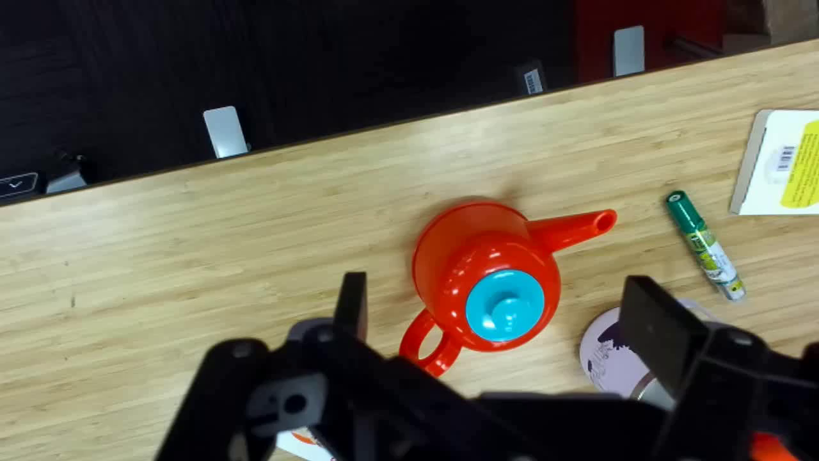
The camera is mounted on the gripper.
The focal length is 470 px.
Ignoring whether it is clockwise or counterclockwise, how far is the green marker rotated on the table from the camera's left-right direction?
50 deg.

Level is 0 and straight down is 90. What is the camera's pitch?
68 deg.

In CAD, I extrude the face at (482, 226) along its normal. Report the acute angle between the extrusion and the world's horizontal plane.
7 deg.

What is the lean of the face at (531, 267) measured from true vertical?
65 deg.

